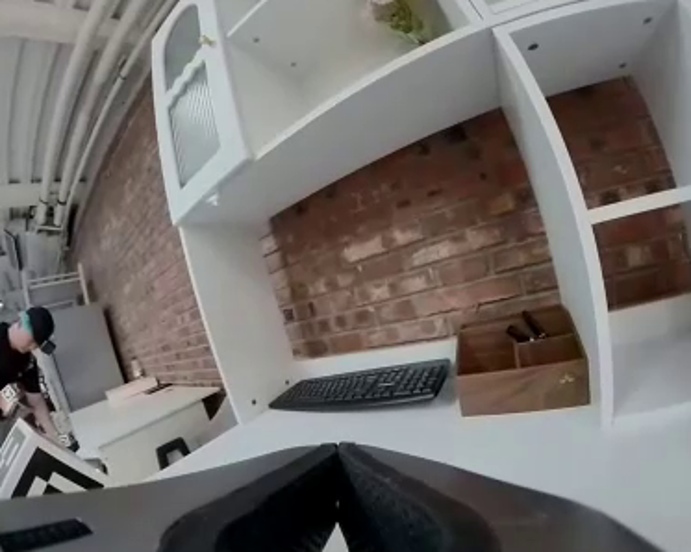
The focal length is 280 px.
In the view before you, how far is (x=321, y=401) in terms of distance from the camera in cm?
57.4

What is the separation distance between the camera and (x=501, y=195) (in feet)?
1.82

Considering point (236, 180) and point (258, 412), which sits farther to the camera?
point (258, 412)

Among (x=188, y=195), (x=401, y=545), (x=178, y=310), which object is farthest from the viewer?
(x=178, y=310)

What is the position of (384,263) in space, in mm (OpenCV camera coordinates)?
(98, -31, 706)

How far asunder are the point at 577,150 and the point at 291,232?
0.75 meters

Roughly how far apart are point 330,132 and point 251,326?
0.51 meters

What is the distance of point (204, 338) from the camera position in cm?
118.6

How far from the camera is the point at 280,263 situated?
2.897ft

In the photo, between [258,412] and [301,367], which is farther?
[301,367]

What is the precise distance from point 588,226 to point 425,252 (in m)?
0.41

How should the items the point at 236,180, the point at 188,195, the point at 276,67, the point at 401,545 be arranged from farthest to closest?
the point at 276,67 → the point at 188,195 → the point at 236,180 → the point at 401,545

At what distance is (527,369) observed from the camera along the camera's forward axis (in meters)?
0.34

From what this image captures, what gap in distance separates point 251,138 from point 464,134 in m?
0.45

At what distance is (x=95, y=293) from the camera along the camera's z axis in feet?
7.29

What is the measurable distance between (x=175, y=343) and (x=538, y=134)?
1.68 metres

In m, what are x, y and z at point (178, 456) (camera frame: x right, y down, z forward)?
(-0.662, 0.701, 0.868)

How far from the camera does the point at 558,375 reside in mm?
319

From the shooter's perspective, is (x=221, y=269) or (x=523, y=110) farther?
(x=221, y=269)

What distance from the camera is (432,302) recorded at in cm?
65.3

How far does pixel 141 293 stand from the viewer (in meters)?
1.53

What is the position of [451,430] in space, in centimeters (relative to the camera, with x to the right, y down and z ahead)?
(16.0, 22.9, 36.8)

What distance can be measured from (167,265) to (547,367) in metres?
1.54
